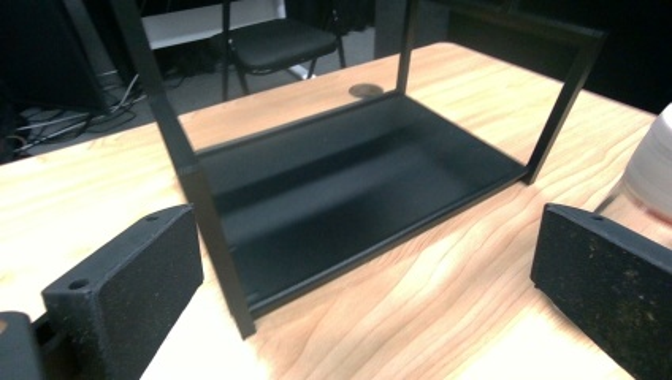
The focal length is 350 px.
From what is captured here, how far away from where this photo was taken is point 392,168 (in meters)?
0.304

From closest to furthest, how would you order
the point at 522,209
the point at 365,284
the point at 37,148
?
the point at 365,284, the point at 522,209, the point at 37,148

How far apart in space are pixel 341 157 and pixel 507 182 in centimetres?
14.3

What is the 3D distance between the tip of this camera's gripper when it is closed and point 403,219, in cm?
14.8

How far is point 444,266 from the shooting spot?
0.220 meters

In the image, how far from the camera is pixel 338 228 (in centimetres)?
24.9

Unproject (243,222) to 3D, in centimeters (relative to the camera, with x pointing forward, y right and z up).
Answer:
(25.6, -6.9, -2.4)

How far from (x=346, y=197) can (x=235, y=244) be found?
3.63 inches

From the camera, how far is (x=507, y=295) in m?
0.202

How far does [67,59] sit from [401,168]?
165.1cm

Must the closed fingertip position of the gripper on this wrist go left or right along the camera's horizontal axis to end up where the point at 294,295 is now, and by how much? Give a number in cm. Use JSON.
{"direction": "left", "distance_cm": 3.5}

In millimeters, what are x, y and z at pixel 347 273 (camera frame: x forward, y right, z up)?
(222, 7, -53)

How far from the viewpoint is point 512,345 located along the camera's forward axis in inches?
7.05

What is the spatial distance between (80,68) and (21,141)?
1.305 feet

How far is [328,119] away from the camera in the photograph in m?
0.371

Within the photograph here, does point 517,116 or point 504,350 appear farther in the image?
point 517,116

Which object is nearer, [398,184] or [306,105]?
[398,184]

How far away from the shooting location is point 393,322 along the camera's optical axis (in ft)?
0.629

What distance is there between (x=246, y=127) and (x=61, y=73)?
1537 mm

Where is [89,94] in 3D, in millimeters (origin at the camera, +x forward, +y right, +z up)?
(1449, -1048, 409)

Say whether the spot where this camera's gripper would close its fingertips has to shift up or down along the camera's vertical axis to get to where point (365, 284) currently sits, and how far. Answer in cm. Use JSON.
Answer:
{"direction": "down", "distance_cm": 5.0}

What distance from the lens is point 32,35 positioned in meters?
1.358

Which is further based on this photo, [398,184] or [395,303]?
[398,184]

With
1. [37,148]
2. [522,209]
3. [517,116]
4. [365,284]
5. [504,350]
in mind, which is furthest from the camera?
[37,148]

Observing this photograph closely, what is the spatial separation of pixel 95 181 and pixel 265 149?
6.33 inches

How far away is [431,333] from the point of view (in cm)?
18.5

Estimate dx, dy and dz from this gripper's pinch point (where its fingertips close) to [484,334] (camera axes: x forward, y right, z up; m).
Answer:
(0.071, 0.070, -0.070)
